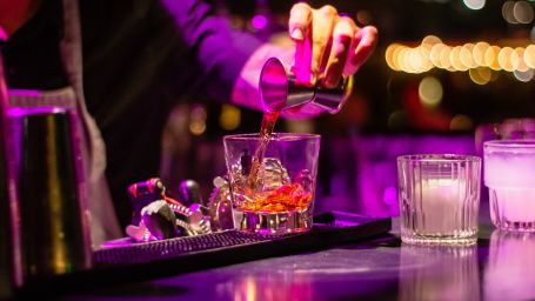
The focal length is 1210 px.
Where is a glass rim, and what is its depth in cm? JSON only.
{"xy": [273, 136], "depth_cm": 114.2}
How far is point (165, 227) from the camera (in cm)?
111.6
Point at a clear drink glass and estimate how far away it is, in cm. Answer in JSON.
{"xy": [272, 180], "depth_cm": 113.1}
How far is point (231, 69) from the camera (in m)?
1.645
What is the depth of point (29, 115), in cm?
95.3
